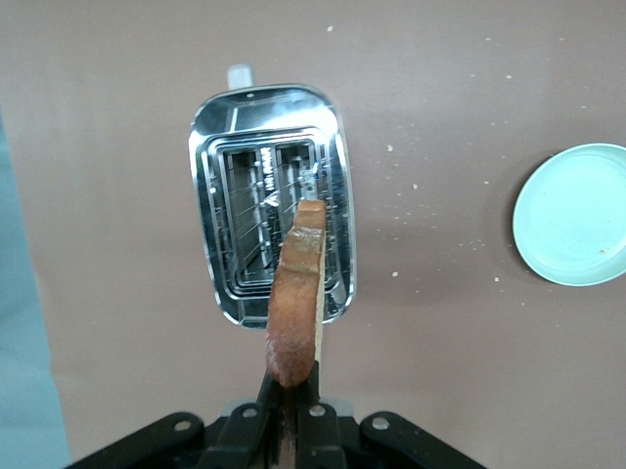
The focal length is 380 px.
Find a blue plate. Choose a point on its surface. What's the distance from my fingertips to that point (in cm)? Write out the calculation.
Where the fingertips would meet: at (292, 382), depth ≈ 16.4 cm
Blue plate: at (570, 207), depth ≈ 53.0 cm
Forward = object depth − fingertip depth = 53.0 − 16.4 = 36.6 cm
Right of the fingertips ≈ 36.9 cm
Down from the fingertips ≈ -10.6 cm
Total distance = √(forward² + right² + down²) = √(36.6² + 36.9² + (-10.6)²) = 53.0 cm
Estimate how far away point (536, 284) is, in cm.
56.2
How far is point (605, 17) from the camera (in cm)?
48.2
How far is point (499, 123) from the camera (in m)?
0.516
